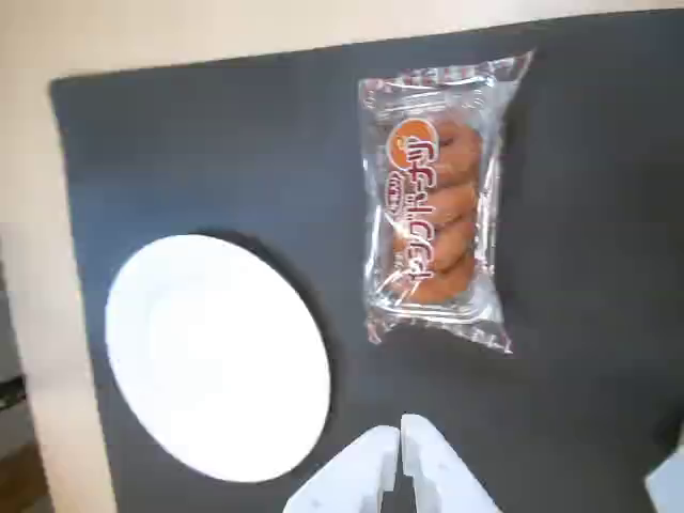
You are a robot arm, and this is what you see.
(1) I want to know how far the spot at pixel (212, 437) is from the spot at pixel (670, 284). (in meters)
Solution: 0.345 m
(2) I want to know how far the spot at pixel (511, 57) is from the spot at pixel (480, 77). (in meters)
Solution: 0.019 m
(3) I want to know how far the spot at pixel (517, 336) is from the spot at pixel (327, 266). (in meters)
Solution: 0.126 m
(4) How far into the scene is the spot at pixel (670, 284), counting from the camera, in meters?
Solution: 0.194 m, roughly.
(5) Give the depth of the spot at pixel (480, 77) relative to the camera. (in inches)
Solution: That's 7.6 in.
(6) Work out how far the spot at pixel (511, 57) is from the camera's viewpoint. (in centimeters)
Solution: Looks like 19.3 cm.
